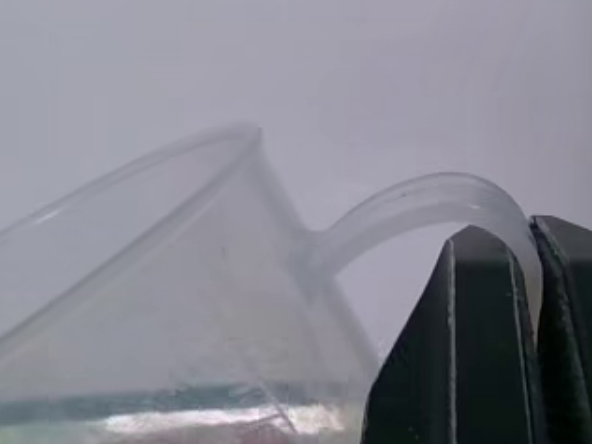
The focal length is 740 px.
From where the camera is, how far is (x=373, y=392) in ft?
0.235

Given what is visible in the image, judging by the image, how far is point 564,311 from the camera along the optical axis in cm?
6.9

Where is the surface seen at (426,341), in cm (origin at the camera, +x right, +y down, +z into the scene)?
(1.3, 1.2, 7.2)

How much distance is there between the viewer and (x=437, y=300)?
3.04 inches

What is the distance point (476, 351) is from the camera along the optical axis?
0.067 metres

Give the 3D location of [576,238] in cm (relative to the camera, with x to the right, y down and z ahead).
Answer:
(3.1, 0.2, 7.9)

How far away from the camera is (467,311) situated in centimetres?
7.1

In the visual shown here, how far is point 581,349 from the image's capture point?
0.212 feet

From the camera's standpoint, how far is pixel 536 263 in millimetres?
83

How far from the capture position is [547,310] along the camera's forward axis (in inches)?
2.95

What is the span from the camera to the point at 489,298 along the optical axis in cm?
7.2
